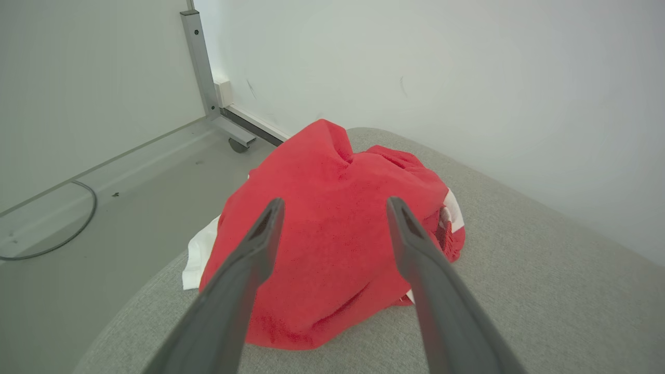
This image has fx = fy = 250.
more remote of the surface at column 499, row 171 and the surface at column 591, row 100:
the surface at column 499, row 171
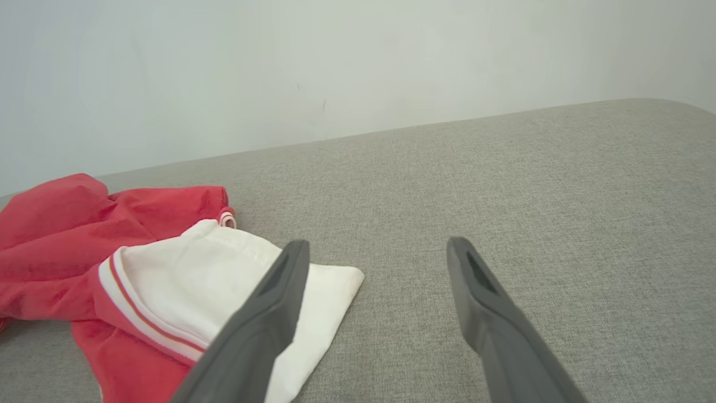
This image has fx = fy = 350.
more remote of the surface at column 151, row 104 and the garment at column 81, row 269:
the surface at column 151, row 104
